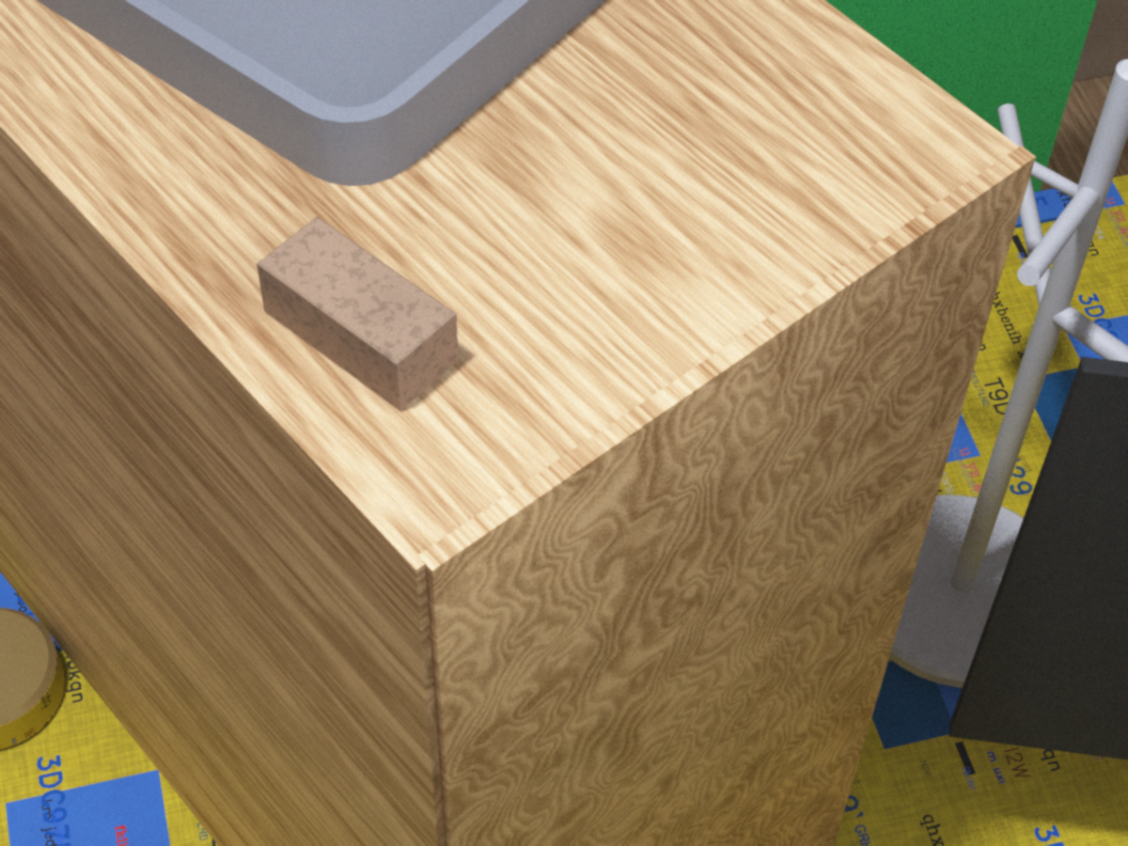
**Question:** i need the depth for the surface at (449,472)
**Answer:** 64.6 cm

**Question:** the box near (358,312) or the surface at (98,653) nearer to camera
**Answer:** the box near (358,312)

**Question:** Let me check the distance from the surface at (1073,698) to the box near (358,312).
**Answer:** 54.8 cm

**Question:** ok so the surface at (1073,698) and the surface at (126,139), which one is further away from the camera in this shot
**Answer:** the surface at (1073,698)

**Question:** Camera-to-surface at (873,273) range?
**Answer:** 70.2 cm

